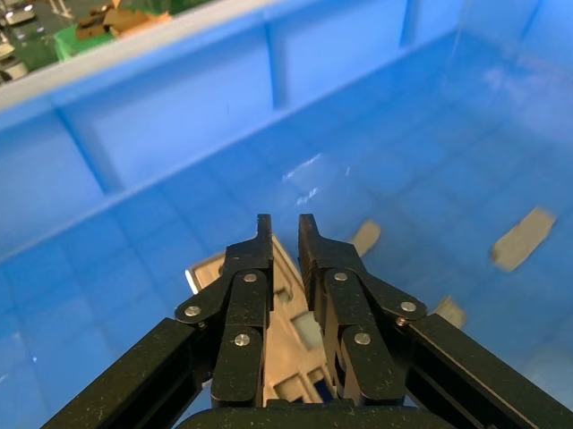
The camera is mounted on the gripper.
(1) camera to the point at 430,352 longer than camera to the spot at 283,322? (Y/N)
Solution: N
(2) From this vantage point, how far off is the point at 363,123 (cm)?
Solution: Approximately 25.6 cm
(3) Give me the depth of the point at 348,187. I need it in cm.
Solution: Approximately 22.2 cm
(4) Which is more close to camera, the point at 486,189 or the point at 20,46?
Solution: The point at 486,189
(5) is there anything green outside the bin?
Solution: yes, there's some green in the background at the top left.
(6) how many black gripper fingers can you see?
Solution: two fingers
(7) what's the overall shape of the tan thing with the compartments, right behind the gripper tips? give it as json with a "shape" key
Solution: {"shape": "rectangle"}
